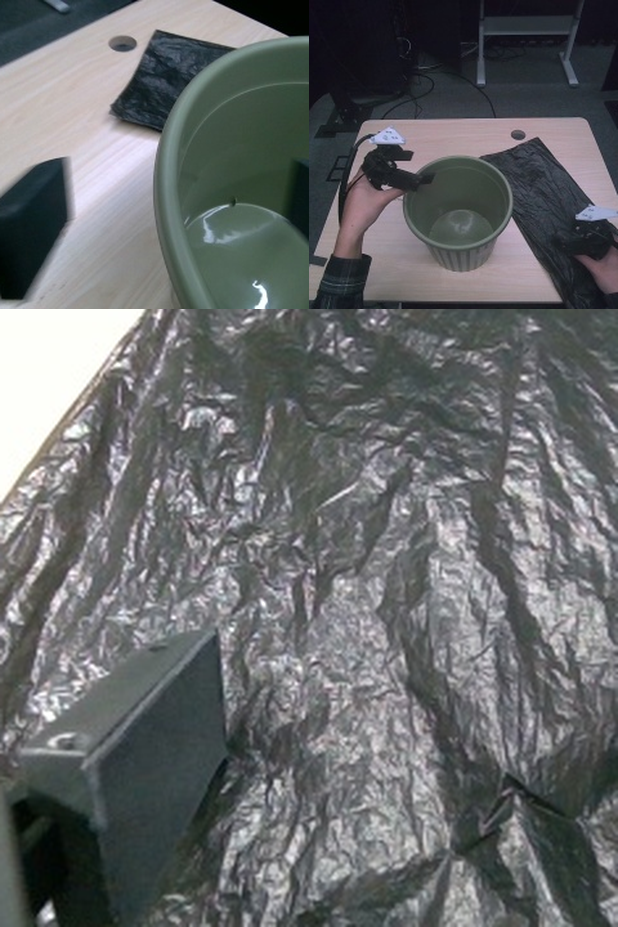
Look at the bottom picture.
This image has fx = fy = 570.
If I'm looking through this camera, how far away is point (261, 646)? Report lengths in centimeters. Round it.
13
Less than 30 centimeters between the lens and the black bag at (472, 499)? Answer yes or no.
yes
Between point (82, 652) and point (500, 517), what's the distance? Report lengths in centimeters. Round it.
10
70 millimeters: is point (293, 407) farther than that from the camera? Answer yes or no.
yes
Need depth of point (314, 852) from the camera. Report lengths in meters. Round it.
0.11
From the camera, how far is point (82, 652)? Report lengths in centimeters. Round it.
13
